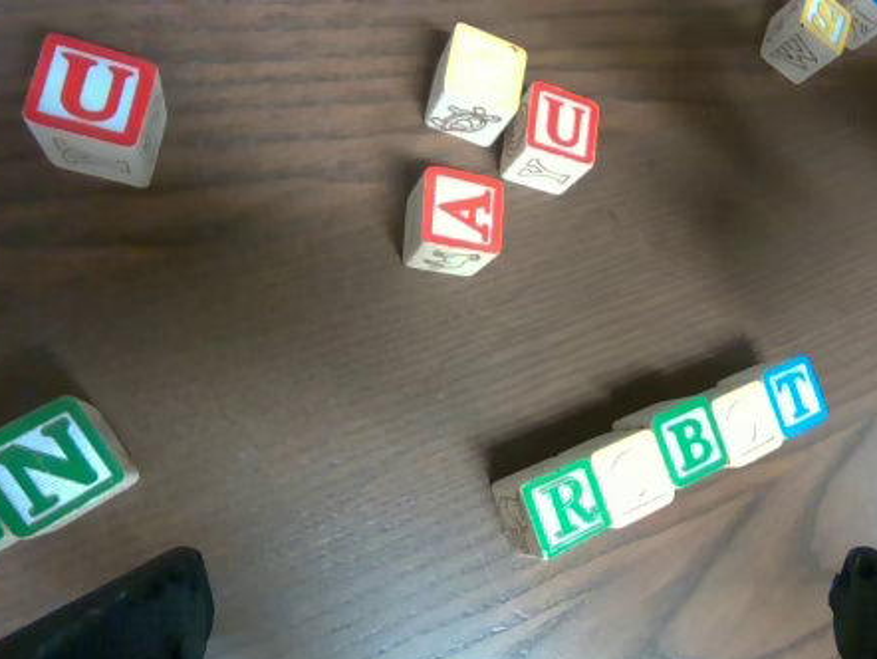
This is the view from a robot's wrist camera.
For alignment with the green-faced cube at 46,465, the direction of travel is left.
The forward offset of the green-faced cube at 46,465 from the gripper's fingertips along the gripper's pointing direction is 7 centimetres.
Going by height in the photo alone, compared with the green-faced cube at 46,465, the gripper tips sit lower.
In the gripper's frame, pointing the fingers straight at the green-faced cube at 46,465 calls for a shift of 13 centimetres to the left and 3 centimetres down.
